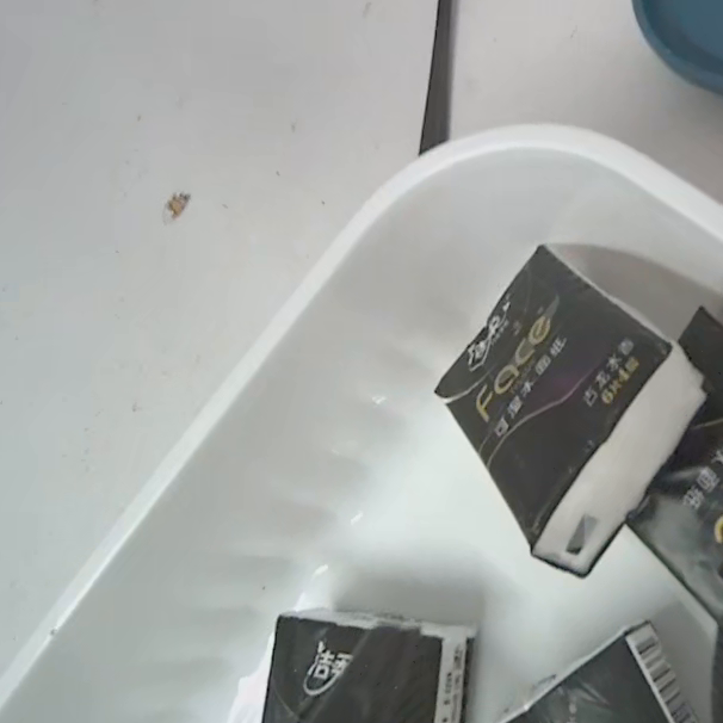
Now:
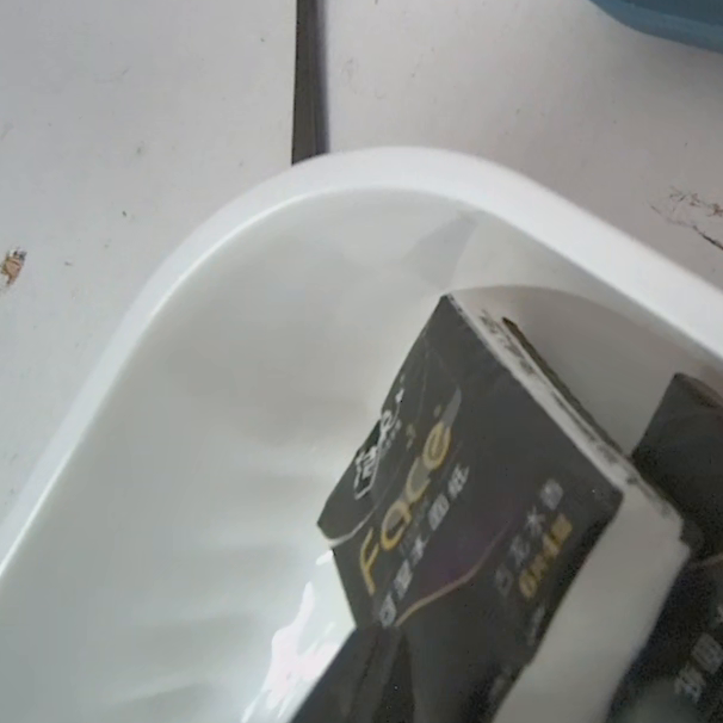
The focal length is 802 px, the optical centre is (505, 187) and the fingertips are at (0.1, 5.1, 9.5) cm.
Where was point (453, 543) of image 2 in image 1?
[554, 380]
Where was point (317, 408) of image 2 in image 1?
[440, 316]
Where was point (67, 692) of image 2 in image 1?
[258, 474]
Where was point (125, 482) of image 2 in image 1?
[328, 329]
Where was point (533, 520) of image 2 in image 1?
[613, 361]
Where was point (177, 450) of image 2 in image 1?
[360, 316]
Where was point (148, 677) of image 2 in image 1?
[301, 488]
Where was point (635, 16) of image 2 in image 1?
[691, 72]
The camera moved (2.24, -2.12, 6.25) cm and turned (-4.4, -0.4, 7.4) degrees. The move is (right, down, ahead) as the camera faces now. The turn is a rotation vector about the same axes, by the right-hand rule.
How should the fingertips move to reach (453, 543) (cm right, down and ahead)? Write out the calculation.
Match in image 1: (554, 380)
Lens distortion: small
Without the rotation = (554, 380) rotated by (4.4, 0.4, -7.4) degrees = (579, 308)
Disparity in y = 308 − 543 = -235 px
Pixels from centre = 308 − 187 = 121 px
Depth = (focal length × move down − pixels from centre × move ahead) ÷ disparity = (802 × (-2.12) − 121 × 6.25) ÷ (-235) = (-1700.24 − 756.25) ÷ (-235) = -2456.49 ÷ (-235) = 10.5 cm
Right of the camera ≈ -0.7 cm
Down from the camera ≈ 4.4 cm
From the fingertips = (right, down, depth) − fingertips = (-0.7, 4.4, 10.5) − (0.1, 5.1, 9.5) = (-0.8, -0.7, 1.0) cm
Between the fingers? maybe
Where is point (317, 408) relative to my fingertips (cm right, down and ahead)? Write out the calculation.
Match in image 1: (440, 316)
Lens distortion: small
Without the rotation = (440, 316) rotated by (4.4, 0.4, -7.4) degrees = (459, 260)
Disparity in y = 260 − 408 = -148 px
Pixels from centre = 260 − 187 = 73 px
Depth = (focal length × move down − pixels from centre × move ahead) ÷ disparity = (802 × (-2.12) − 73 × 6.25) ÷ (-148) = (-1700.24 − 456.25) ÷ (-148) = -2156.49 ÷ (-148) = 14.6 cm
Right of the camera ≈ -3.4 cm
Down from the camera ≈ 3.8 cm
From the fingertips = (right, down, depth) − fingertips = (-3.4, 3.8, 14.6) − (0.1, 5.1, 9.5) = (-3.5, -1.3, 5.1) cm
Between the fingers? no
